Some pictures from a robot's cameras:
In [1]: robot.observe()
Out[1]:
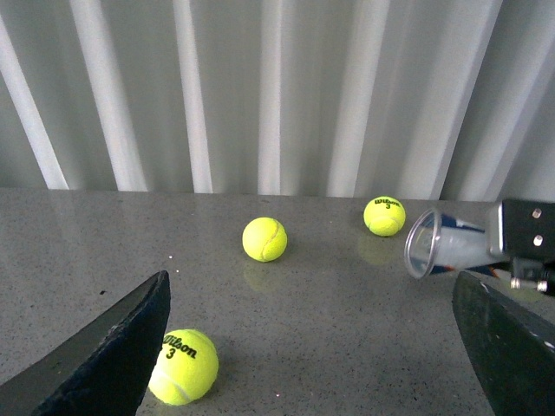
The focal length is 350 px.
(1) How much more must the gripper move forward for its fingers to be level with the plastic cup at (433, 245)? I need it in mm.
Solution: Approx. 190 millimeters.
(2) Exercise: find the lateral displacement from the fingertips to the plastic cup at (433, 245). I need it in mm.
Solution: 140 millimeters to the right.
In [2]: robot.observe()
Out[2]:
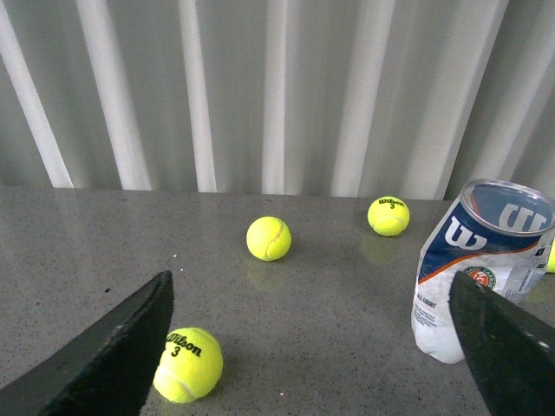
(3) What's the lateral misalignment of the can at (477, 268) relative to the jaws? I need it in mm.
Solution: 179 millimeters to the right.
